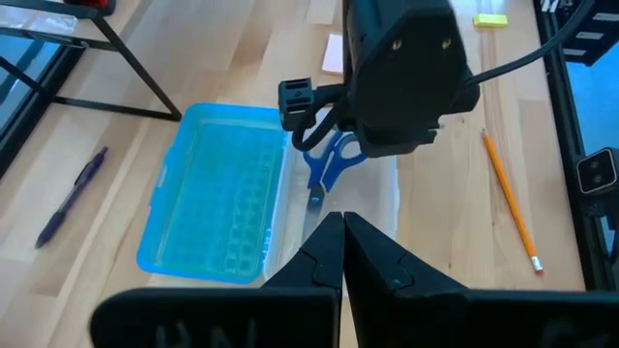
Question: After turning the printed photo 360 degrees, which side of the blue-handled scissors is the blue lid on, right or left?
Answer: Left

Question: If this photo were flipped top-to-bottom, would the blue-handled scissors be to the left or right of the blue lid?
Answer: Right

